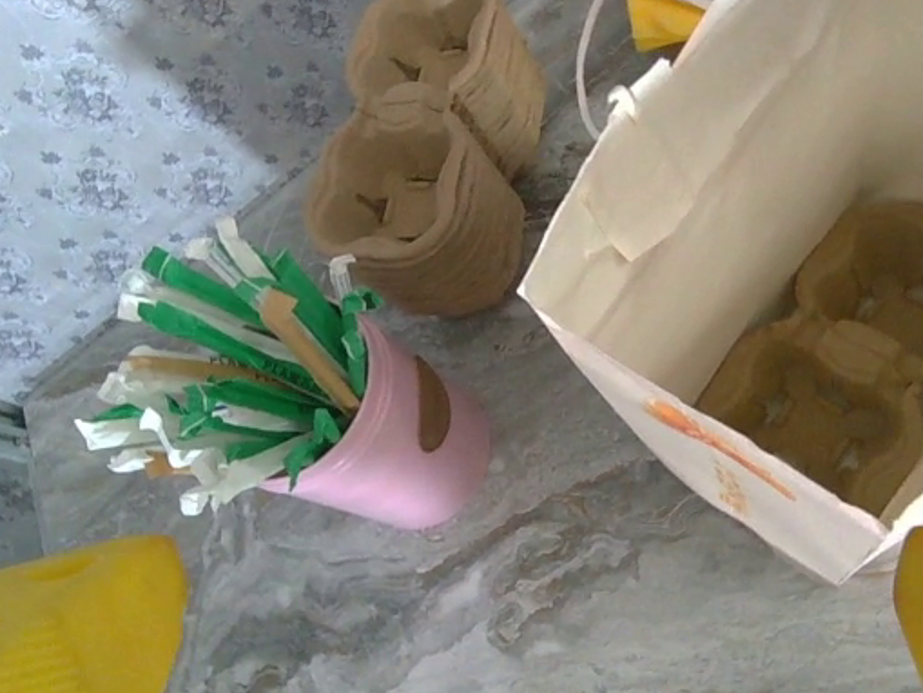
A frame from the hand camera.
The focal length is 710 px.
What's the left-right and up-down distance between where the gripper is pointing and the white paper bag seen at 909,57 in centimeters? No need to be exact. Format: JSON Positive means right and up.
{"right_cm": 17, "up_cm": 4}
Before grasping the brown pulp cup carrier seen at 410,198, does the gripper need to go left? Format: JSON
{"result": true}
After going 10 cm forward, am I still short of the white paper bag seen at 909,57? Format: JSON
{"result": true}
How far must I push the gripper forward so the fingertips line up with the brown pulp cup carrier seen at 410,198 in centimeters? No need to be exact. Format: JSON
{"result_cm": 39}
